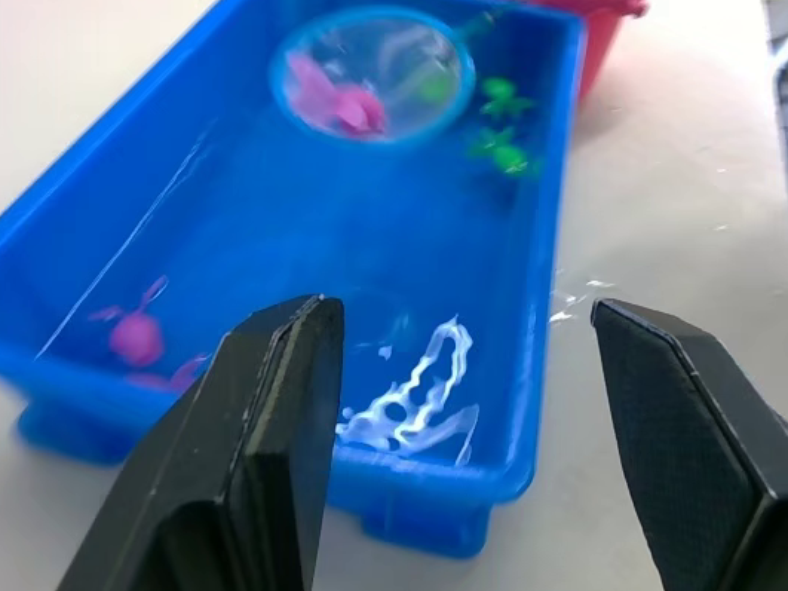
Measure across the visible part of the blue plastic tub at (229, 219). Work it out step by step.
Physical size: about 18.7 cm
Edge pixels: (42, 176), (548, 294)
Size in pixels = sqrt((548 - 42)^2 + (294 - 176)^2) = 520 px
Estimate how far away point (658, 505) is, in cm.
7.6
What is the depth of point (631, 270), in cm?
32.4
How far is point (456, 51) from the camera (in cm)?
20.1
